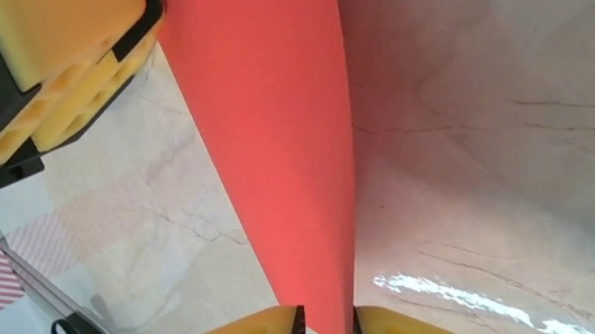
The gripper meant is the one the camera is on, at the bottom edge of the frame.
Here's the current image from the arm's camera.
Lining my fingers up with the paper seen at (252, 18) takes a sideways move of 1.7 cm to the left.
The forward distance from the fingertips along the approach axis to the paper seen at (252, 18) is 5.4 cm.
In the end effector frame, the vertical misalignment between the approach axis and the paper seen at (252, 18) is 4.4 cm up.
